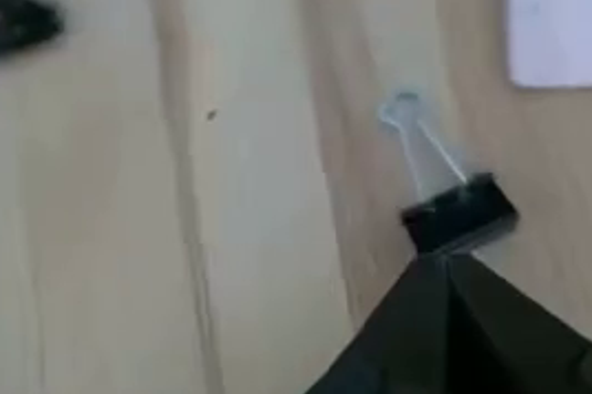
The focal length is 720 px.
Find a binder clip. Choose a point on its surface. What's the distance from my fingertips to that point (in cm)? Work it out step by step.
Where the fingertips would meet: pixel (436, 278), depth ≈ 11.0 cm
Binder clip: pixel (460, 215), depth ≈ 22.5 cm
Ahead = object depth − fingertip depth = 22.5 − 11.0 = 11.5 cm
Right of the fingertips ≈ 1.8 cm
Down from the fingertips ≈ 0.0 cm
Straight-line distance = √(ahead² + right² + down²) = √(11.5² + 1.8² + 0.0²) = 11.6 cm
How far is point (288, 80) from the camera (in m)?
0.23
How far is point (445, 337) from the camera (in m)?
0.08
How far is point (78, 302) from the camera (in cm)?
21.6
